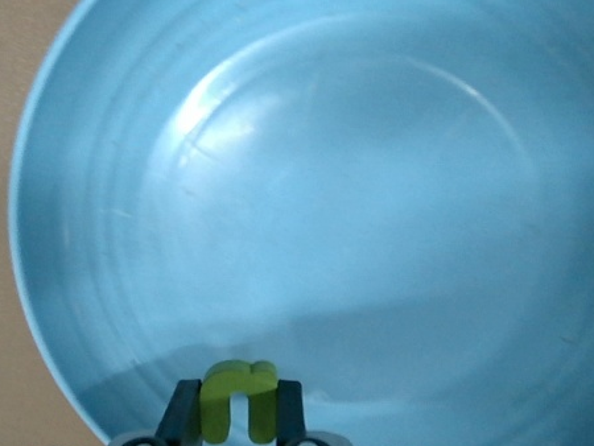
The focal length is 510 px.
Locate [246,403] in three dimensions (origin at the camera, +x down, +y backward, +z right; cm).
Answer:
(6.3, -17.5, -1.8)

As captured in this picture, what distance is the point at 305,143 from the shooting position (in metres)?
0.154

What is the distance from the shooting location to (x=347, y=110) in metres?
0.151

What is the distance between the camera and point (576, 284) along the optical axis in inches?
6.17

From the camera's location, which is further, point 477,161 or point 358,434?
point 358,434

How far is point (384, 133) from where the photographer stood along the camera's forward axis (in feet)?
0.499

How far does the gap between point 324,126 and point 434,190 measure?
38 mm

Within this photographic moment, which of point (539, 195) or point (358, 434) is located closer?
point (539, 195)

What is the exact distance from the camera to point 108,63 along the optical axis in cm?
14.4

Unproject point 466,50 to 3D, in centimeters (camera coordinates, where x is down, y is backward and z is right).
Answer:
(-4.7, -14.4, 4.7)

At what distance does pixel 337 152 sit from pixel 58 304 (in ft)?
0.327

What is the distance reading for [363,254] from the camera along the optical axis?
162 mm

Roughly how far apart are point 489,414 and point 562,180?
7.8 centimetres

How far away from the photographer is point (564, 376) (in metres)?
0.161

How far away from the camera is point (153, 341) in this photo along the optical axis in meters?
0.173

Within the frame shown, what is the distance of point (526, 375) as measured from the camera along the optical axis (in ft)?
0.538

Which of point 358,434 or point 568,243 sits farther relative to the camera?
point 358,434

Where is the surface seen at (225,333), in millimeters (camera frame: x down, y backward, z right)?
(37, -171, -25)

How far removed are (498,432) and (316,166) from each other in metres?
0.104

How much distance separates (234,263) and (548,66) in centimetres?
10.7

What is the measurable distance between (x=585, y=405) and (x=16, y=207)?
0.180 metres
